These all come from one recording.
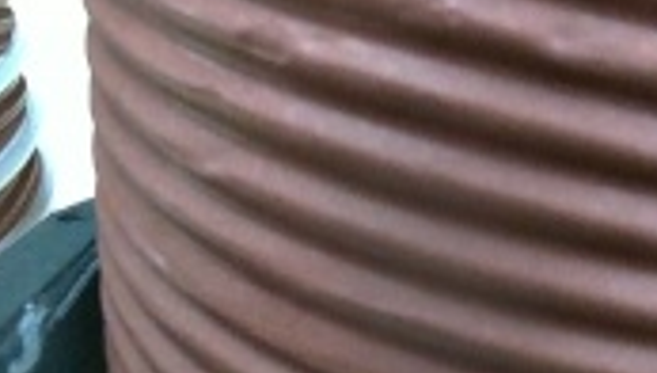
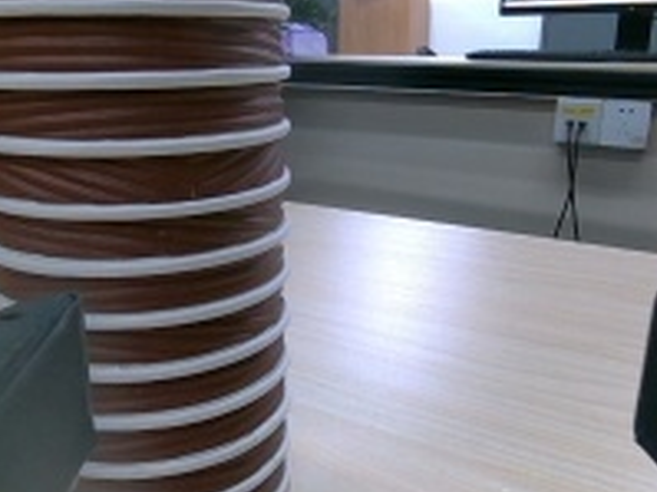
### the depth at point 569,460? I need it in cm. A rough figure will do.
around 24cm

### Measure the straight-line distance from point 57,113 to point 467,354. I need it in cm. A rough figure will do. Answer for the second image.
around 22cm

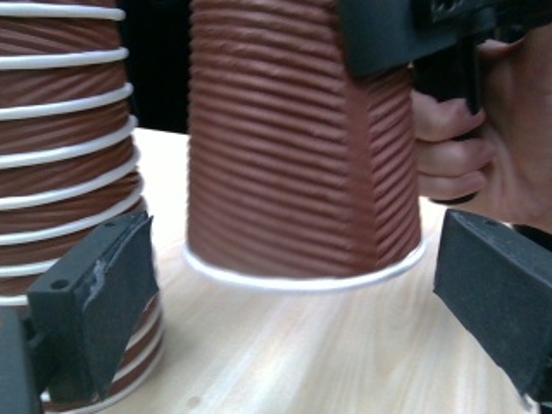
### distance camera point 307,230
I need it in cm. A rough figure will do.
around 11cm

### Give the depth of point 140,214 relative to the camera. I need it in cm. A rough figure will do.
around 10cm

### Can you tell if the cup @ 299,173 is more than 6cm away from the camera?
yes

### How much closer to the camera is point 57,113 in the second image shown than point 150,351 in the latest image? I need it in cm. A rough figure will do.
3cm

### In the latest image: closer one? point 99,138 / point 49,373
point 49,373

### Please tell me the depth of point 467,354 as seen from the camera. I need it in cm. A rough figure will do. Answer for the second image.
around 33cm

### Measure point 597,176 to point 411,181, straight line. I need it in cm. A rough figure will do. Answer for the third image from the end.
around 1cm

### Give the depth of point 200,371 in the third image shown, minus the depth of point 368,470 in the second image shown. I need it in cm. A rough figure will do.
-4cm

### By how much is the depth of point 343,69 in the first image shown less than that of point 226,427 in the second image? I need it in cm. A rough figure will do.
14cm

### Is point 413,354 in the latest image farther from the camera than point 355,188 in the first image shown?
yes

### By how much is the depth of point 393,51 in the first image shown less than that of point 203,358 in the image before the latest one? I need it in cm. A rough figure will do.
13cm

